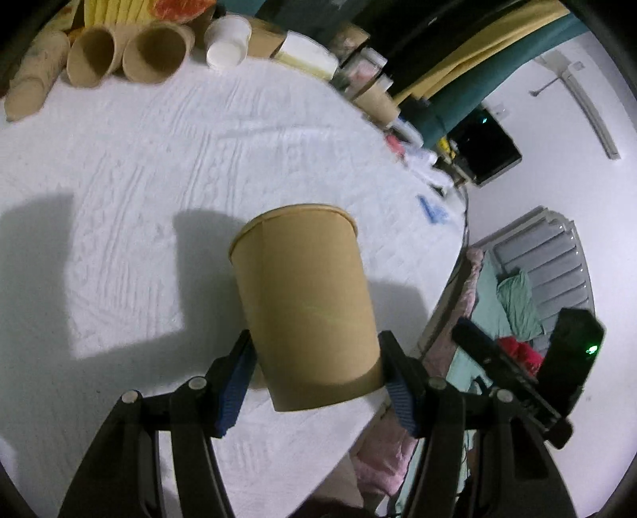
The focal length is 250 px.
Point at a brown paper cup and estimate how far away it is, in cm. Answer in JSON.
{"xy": [297, 265], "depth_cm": 9.2}
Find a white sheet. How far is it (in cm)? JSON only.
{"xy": [129, 187], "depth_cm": 12.0}
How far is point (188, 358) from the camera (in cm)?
11.0
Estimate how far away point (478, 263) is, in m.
1.464
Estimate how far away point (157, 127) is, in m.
0.147
